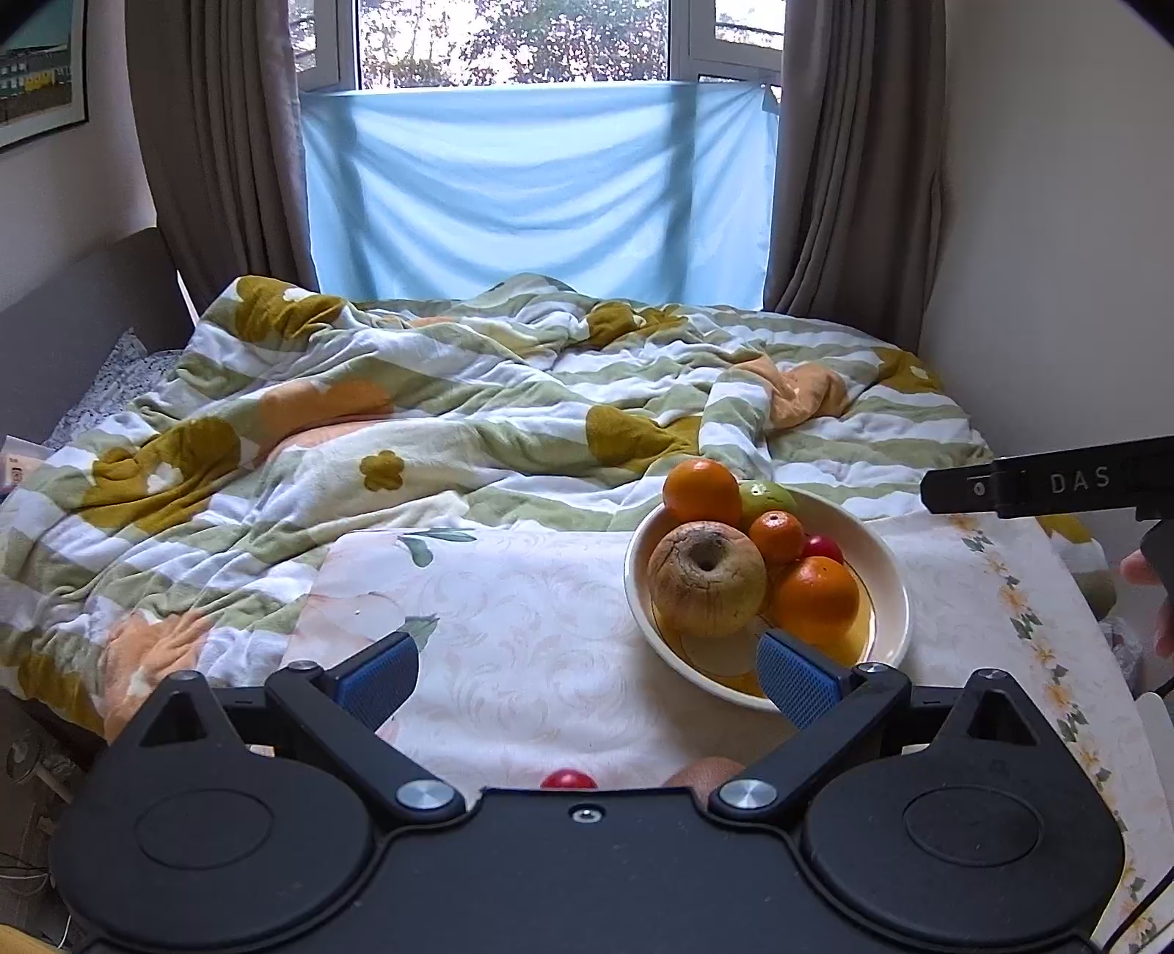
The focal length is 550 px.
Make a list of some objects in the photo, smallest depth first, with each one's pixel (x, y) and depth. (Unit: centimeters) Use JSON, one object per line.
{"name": "small red fruit", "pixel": [565, 778], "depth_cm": 24.6}
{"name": "brown round fruit", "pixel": [706, 578], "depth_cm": 29.9}
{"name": "orange fruit", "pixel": [816, 599], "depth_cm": 30.1}
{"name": "orange fruit", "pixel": [779, 537], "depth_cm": 32.4}
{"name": "orange fruit", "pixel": [695, 489], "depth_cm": 34.4}
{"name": "white bowl", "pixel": [875, 566], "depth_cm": 35.3}
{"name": "small red fruit", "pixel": [816, 545], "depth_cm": 36.0}
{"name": "green fruit", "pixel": [757, 497], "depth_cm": 36.4}
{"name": "striped floral blanket", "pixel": [194, 527], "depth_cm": 67.9}
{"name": "grey curtain", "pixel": [856, 212], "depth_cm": 112.6}
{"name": "light blue cloth", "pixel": [657, 192], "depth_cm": 127.3}

